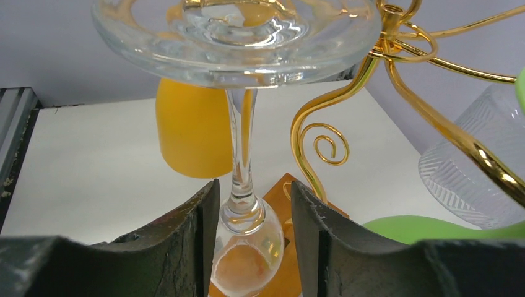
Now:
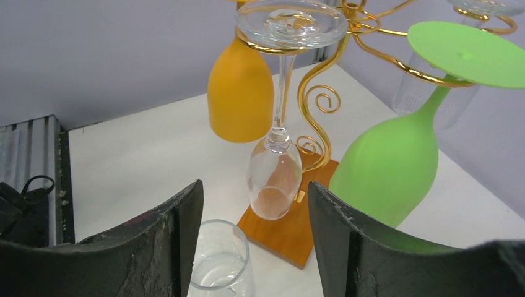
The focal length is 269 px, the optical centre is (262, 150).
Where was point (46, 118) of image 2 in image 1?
[21, 89]
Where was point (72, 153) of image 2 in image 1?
[35, 135]
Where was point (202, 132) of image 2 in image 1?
hidden
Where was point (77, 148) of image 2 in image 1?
[42, 130]
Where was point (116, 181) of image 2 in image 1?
[72, 180]
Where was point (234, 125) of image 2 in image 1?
[191, 157]
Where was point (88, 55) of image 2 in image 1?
[75, 27]
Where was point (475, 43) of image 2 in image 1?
out of view
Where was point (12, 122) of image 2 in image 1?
out of view
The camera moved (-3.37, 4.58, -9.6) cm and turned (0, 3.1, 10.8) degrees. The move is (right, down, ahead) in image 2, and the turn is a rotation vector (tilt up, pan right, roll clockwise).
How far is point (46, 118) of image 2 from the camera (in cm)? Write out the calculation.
Same point in image 1: (21, 89)
Lens distortion: small
Without the rotation = (21, 89) rotated by (0, -3.1, -10.8) degrees = (-14, 136)
Parallax in x = -14 − 46 = -60 px
Pixels from centre = -14 − 262 = -276 px
Depth = (focal length × move right − pixels from centre × move ahead) ÷ parallax = (269 × (-3.37) − (-276) × (-9.6)) ÷ (-60) = (-906.53 − 2649.6) ÷ (-60) = -3556.13 ÷ (-60) = 59.3 cm
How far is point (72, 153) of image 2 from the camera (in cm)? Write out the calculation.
Same point in image 1: (35, 135)
Lens distortion: small
Without the rotation = (35, 135) rotated by (0, -3.1, -10.8) degrees = (10, 181)
Parallax in x = 10 − 72 = -62 px
Pixels from centre = 10 − 262 = -252 px
Depth = (focal length × move right − pixels from centre × move ahead) ÷ parallax = (269 × (-3.37) − (-252) × (-9.6)) ÷ (-62) = (-906.53 − 2419.2) ÷ (-62) = -3325.73 ÷ (-62) = 53.6 cm
